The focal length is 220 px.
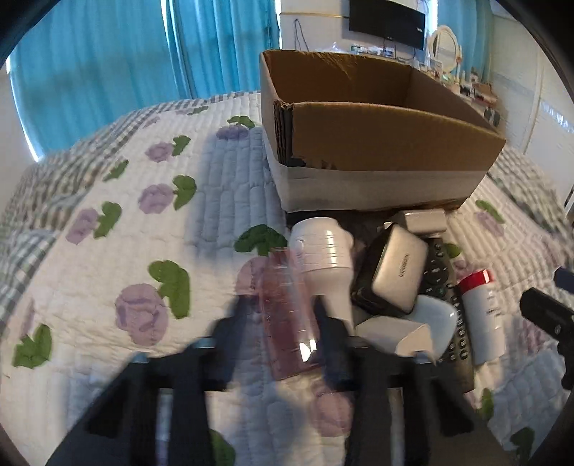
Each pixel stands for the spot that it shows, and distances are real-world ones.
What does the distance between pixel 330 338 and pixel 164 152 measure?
11.04 inches

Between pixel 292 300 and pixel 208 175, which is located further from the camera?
pixel 208 175

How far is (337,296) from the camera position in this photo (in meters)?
0.14

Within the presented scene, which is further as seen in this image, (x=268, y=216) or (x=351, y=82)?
(x=351, y=82)

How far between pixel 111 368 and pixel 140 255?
0.302 ft

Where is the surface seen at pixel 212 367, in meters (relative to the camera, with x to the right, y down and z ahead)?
(-0.025, 0.046, 0.072)

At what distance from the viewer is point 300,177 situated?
5.05 inches

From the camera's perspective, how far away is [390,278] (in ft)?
0.46

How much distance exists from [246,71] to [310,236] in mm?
2067

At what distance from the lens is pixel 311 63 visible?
0.20 meters

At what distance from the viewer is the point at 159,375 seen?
0.205ft

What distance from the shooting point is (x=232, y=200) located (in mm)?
206

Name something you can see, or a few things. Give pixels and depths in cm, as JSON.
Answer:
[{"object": "open cardboard box", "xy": [377, 132], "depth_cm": 10.1}, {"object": "dark red flat case", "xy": [287, 312], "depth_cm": 12.0}, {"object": "grey power bank", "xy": [398, 268], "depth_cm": 14.2}]

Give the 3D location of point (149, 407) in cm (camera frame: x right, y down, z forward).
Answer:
(-4.4, 5.5, 5.0)

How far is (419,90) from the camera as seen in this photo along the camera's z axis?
0.20 metres

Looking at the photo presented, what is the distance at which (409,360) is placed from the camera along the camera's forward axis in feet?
0.23

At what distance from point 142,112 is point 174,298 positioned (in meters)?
0.45
